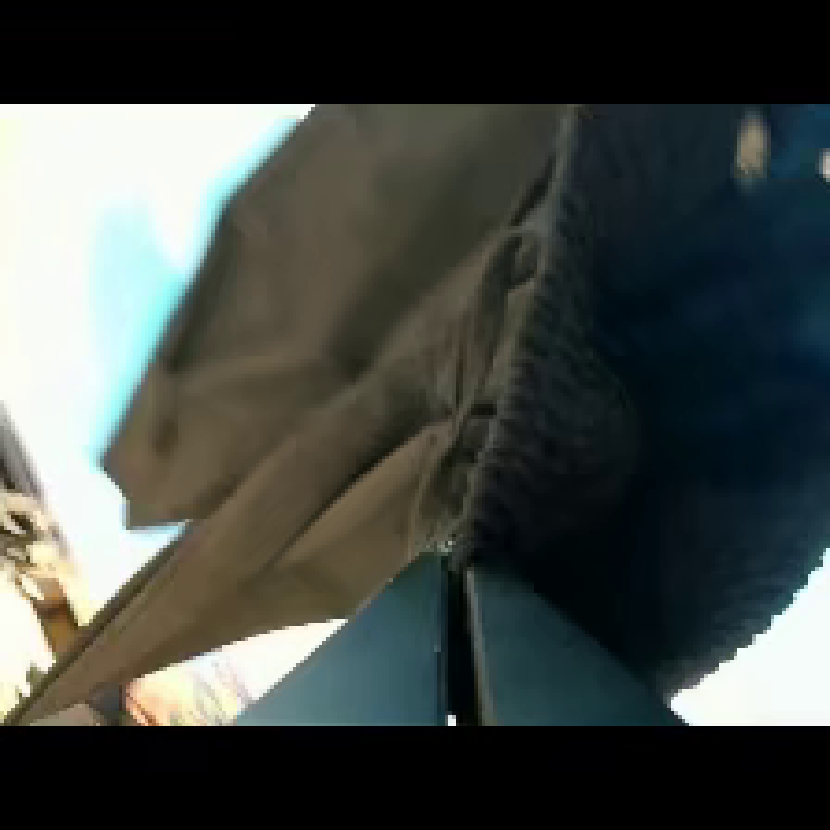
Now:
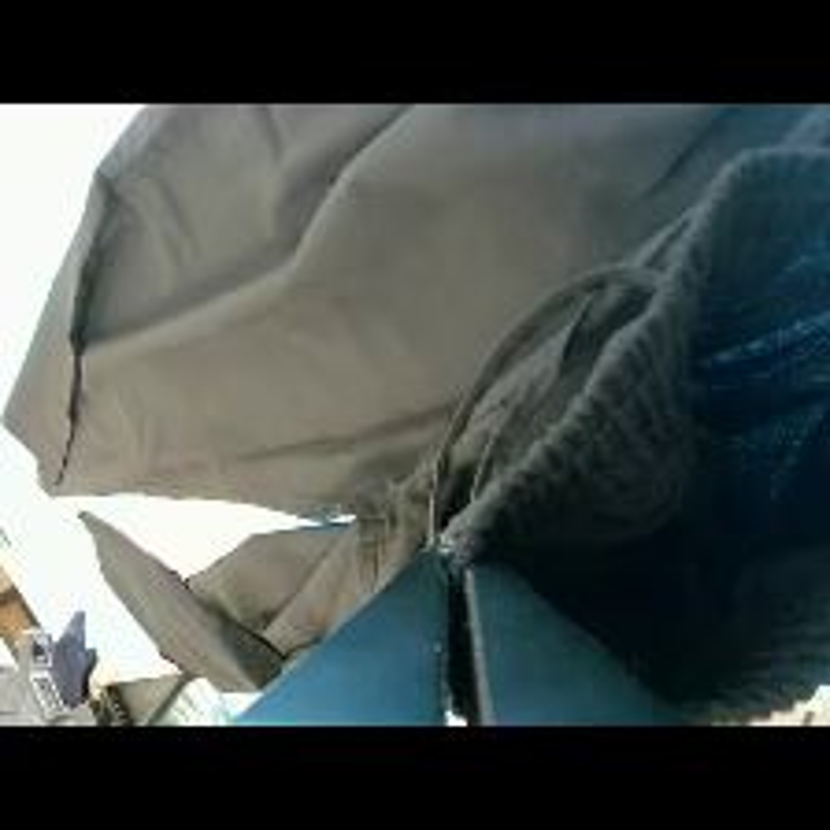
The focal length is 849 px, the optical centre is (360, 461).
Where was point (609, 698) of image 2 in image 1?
on the gripper
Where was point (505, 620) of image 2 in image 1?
on the gripper
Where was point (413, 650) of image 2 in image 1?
on the gripper
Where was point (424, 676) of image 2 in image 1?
on the gripper
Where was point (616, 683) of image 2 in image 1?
on the gripper
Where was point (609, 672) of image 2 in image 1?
on the gripper
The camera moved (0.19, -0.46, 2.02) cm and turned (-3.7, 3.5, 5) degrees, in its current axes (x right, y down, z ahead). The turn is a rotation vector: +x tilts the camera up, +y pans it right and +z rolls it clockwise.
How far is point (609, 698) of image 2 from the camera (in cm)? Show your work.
In image 1: it moves with the camera, so can't triangulate
Estimated depth ≈ 10.3 cm
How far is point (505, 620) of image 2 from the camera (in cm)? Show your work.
In image 1: it moves with the camera, so can't triangulate
Estimated depth ≈ 12.6 cm
